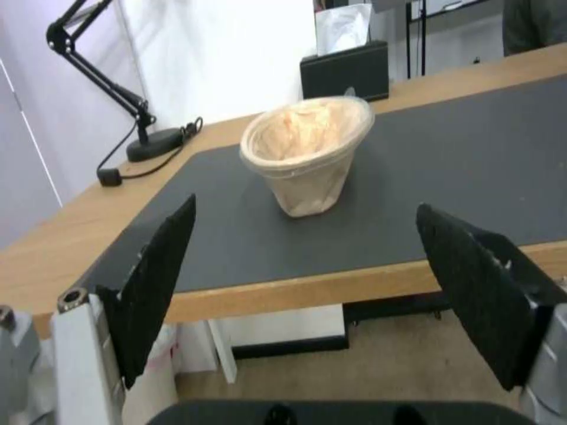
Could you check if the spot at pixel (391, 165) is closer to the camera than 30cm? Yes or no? no
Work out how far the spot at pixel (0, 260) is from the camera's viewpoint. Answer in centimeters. 41.0cm
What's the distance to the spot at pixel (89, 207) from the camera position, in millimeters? 503mm
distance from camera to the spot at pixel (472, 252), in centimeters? 9.3cm
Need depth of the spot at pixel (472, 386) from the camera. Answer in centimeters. 93.8cm
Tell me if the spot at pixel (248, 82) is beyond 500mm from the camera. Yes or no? yes
